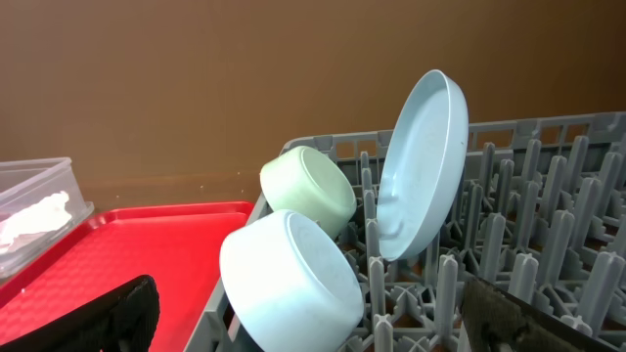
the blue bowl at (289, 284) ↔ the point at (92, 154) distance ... 67.3 cm
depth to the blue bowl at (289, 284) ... 18.7 cm
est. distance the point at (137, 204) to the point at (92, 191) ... 16.3 cm
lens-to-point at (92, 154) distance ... 67.3 cm
